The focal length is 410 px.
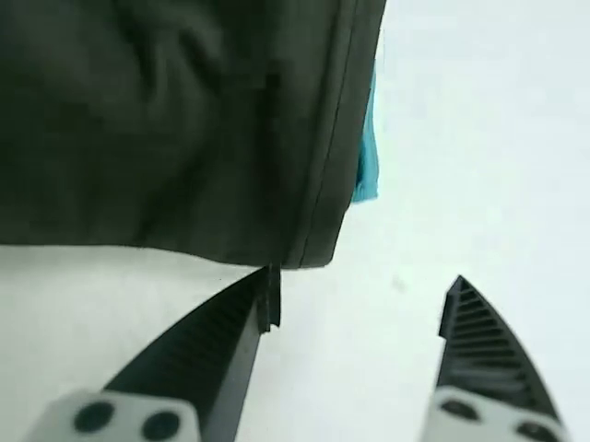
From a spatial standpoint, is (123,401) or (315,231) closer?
(123,401)

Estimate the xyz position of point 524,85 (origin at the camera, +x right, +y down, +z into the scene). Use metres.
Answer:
(0.106, -0.066, 0.201)

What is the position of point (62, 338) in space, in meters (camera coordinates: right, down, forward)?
(-0.115, 0.056, 0.199)

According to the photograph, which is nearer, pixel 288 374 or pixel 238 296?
pixel 238 296

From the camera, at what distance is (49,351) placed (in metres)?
0.199

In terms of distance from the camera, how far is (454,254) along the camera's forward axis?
0.208 metres

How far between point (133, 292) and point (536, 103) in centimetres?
21.4

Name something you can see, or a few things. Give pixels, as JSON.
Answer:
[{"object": "dark shirt", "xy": [176, 121]}]

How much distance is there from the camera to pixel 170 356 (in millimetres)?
90

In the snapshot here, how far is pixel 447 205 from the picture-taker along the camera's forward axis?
0.205m

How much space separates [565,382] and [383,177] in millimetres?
152

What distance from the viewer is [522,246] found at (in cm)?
21.1

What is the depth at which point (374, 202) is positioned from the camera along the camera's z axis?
0.202 metres

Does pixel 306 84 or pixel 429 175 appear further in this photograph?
pixel 429 175

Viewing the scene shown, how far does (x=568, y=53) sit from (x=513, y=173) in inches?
2.50

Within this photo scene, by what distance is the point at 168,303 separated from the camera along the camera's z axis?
200 mm

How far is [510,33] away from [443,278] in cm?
12.2

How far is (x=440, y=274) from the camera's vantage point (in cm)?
20.9
